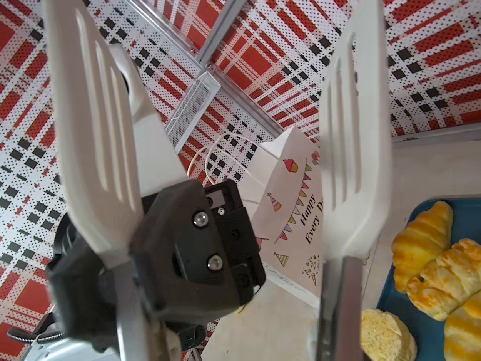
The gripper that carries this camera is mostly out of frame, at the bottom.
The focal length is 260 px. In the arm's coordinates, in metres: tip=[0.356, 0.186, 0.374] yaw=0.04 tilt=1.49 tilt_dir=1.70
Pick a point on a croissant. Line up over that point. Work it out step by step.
Croissant: at (421, 242)
Going straight down, the gripper lands: below the picture
Offset right in the picture ≈ 0.060 m
Offset up in the picture ≈ 0.244 m
Picture right, in the arm's axes = (cos(yaw), sin(yaw)) = (cos(0.04), sin(0.04)) = (0.999, 0.040)
Picture up, in the arm's axes = (-sin(yaw), cos(yaw)) = (-0.040, 0.999)
Move = offset right · picture right + offset up · picture up = 0.060 · (0.999, 0.040) + 0.244 · (-0.040, 0.999) = (0.050, 0.246) m
New position = tip + move = (0.356, 0.186) + (0.050, 0.246) = (0.406, 0.432) m
Distance to move = √(0.050² + 0.246²) = 0.251 m
Lined up before the move (within 0.02 m)? 0.251 ≥ 0.02, so no
